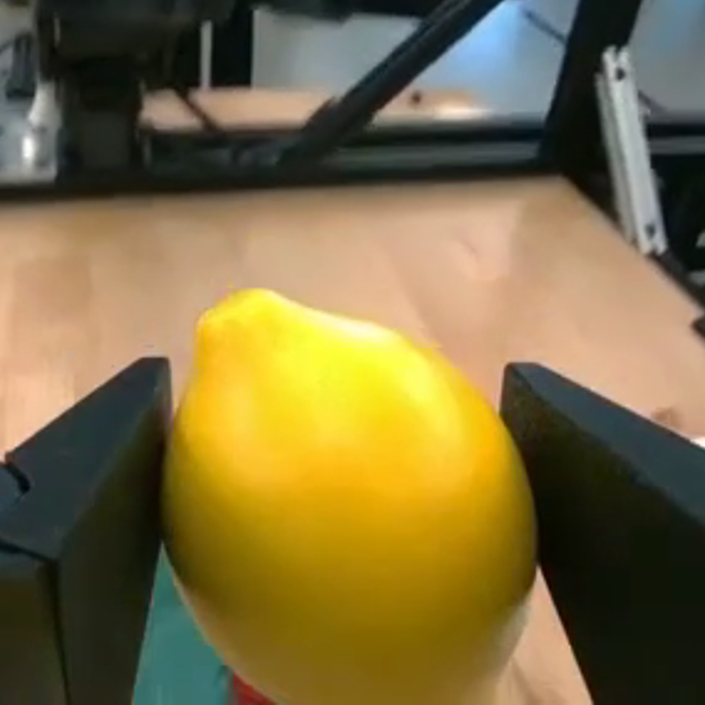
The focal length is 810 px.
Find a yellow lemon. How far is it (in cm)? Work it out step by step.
Location: (348, 495)
Endpoints: (165, 497), (529, 497)
Size in pixels = 529 - 165 = 364 px
Physical size ≈ 4.1 cm
Distance = focal length · physical size / size in pixels = 810 · 4.1 / 364 = 9.1 cm
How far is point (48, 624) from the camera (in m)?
0.061
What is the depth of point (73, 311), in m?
0.460
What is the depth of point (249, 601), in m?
0.085
